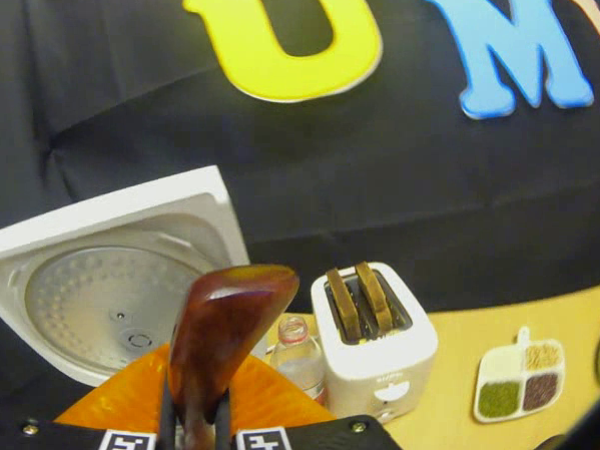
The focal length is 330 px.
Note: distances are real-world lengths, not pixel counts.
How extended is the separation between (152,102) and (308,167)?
1.134 feet

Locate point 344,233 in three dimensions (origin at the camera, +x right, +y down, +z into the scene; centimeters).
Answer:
(8.7, 1.8, 62.4)

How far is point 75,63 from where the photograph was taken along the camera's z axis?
531 millimetres

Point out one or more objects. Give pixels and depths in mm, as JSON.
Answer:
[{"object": "spoon", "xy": [218, 334], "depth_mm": 78}]

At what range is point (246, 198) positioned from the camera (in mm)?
627

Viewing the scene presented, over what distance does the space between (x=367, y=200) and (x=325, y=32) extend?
34.1 centimetres

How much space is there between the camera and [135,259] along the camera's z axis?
202mm

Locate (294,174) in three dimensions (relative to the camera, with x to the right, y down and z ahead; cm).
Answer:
(-0.7, -10.4, 59.6)

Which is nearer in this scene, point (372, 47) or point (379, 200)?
point (372, 47)

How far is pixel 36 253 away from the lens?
17.4cm

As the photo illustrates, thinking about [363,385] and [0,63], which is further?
[0,63]

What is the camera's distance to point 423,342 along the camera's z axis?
304mm

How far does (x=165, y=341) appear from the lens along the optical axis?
245 millimetres

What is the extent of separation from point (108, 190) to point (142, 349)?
1.709 feet

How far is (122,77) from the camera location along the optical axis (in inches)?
21.66

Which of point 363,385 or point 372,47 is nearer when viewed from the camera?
point 363,385

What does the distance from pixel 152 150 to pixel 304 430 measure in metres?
0.653

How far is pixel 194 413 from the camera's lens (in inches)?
3.58
